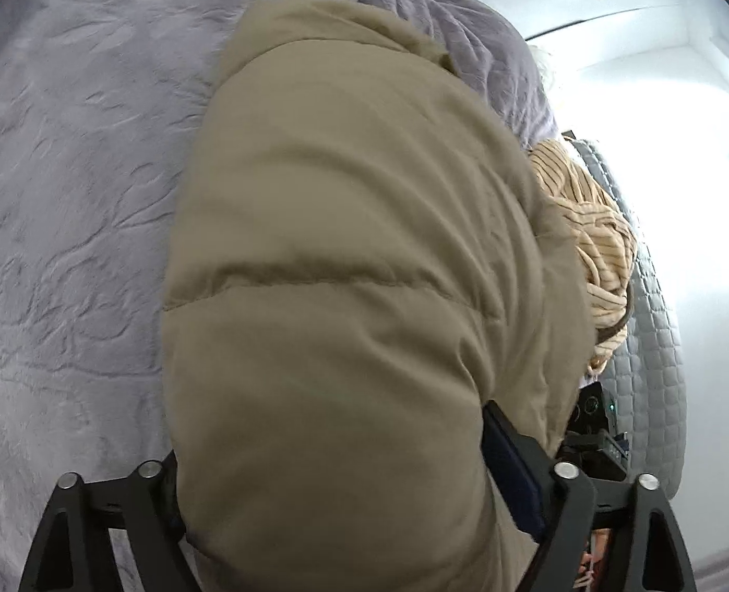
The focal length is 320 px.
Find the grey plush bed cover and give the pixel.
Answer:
(51,220)

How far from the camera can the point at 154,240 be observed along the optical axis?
0.366 feet

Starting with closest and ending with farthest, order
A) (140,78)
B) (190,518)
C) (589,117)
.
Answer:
(190,518)
(140,78)
(589,117)

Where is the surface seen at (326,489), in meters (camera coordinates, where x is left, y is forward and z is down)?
(0.008, 0.058, 0.040)

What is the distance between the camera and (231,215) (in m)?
0.073

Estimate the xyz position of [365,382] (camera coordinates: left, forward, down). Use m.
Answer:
(0.000, 0.066, 0.018)

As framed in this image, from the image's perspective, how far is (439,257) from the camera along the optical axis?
83 millimetres

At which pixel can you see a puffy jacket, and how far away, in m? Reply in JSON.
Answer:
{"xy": [354, 298], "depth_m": 0.070}

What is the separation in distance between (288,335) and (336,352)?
1.1 centimetres

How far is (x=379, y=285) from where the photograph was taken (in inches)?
2.88

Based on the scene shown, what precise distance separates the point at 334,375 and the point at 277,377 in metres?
0.012

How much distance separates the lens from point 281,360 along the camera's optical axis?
6.3cm

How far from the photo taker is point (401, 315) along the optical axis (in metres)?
0.072

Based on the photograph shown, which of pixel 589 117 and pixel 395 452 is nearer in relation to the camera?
pixel 395 452

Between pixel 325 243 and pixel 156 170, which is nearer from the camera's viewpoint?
pixel 325 243

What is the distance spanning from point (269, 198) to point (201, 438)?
5.9 centimetres

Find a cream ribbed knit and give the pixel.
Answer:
(599, 251)

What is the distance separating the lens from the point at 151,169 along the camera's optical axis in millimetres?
113

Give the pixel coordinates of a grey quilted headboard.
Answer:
[661,355]

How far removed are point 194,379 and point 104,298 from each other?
0.066 metres

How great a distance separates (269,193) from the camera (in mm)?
74
